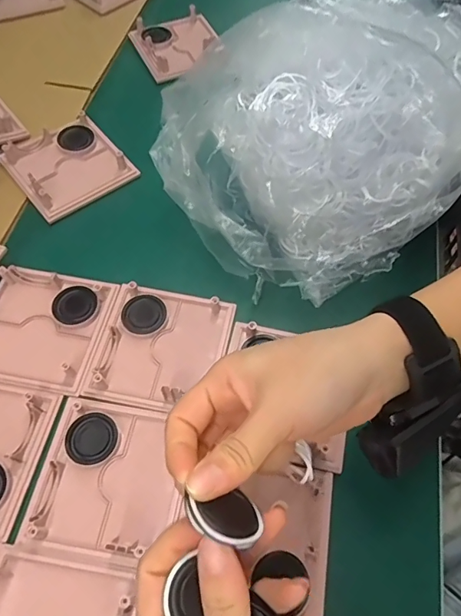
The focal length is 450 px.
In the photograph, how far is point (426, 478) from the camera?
34.4 cm

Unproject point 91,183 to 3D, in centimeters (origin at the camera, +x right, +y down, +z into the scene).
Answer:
(-14.6, -13.2, 48.2)

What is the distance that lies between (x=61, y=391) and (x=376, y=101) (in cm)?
34.6

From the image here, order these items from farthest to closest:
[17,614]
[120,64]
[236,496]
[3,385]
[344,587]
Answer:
1. [120,64]
2. [3,385]
3. [344,587]
4. [17,614]
5. [236,496]

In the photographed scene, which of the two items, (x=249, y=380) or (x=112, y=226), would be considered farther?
(x=112, y=226)

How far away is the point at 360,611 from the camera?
32.8 centimetres

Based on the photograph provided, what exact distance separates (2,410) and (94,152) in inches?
11.25

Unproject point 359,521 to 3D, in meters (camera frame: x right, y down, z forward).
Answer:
(0.103, 0.170, 0.352)

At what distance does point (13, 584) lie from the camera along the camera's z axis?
0.308 meters

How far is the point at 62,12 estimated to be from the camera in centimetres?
63.0

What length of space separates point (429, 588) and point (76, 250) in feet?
1.391

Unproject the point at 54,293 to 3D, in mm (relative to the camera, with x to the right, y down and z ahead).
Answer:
(-160, -14, 416)

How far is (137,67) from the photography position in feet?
1.869

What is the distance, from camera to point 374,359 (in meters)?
0.220

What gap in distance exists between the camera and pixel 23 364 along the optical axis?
383 mm

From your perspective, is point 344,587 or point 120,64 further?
point 120,64

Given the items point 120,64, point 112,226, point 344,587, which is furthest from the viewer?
point 120,64

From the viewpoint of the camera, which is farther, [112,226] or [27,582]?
[112,226]

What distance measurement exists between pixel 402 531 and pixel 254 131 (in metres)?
0.339

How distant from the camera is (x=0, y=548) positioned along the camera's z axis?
0.318 meters

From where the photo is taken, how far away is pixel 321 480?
33.5 cm

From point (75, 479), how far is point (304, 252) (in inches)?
10.91

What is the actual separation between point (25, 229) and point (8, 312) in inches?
3.70
